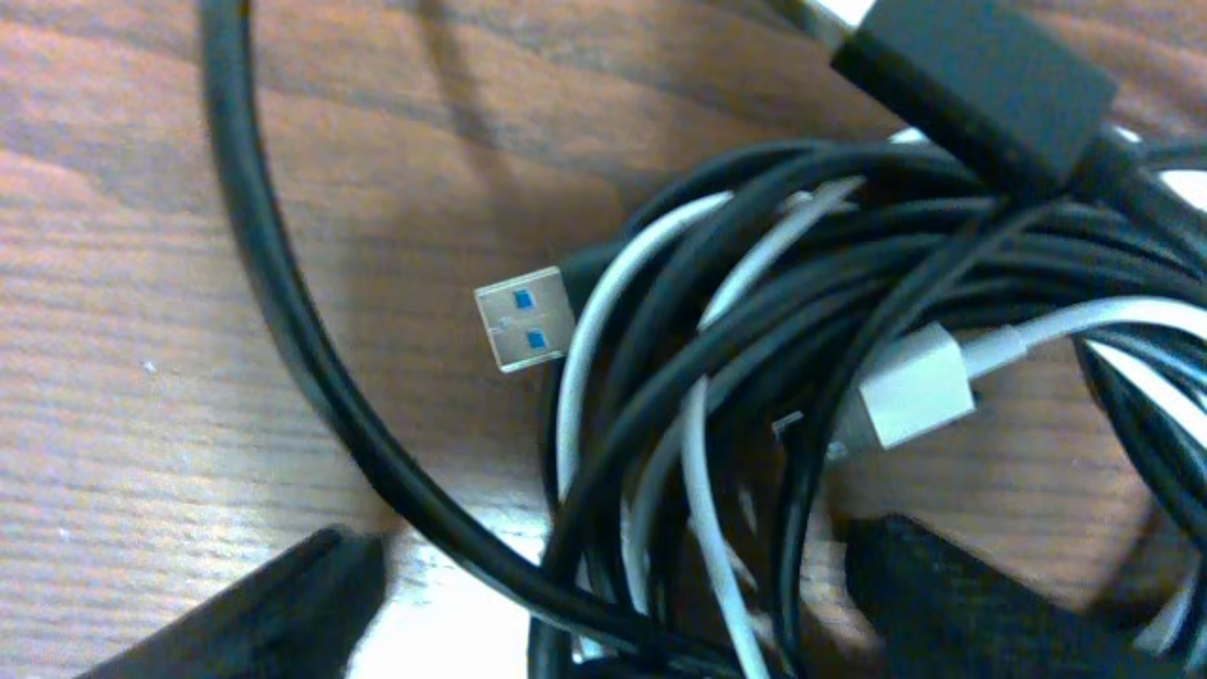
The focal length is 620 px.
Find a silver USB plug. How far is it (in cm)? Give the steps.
Pixel: (521, 302)
Edges: (515, 277), (542, 362)
Span in the image = sqrt((542 - 515)^2 + (362 - 277)^2) = 89 px
Physical span: about 1.2 cm
Depth = focal length * physical span / span in the image = 620 * 1.2 / 89 = 8.4 cm
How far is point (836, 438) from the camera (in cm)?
8.3
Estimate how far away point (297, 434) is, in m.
0.099
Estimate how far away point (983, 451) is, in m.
0.101
